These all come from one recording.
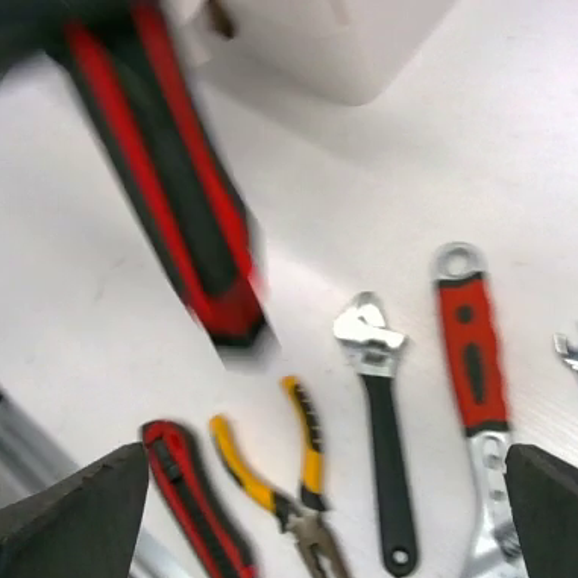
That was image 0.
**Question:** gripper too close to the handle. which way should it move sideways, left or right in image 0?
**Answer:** left

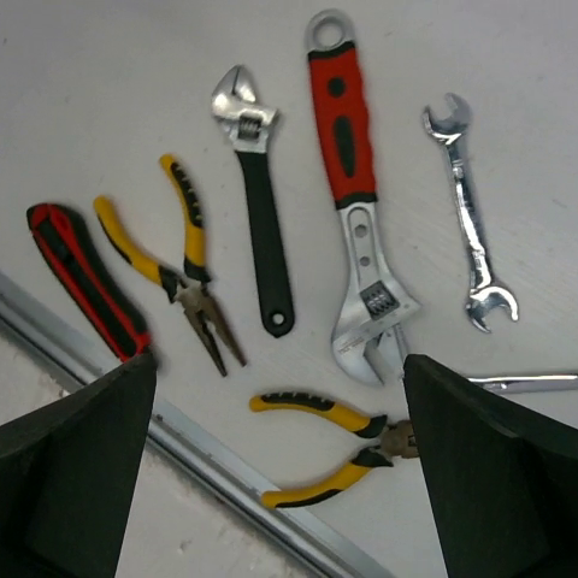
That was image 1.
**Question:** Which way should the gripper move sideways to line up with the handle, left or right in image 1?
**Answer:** left

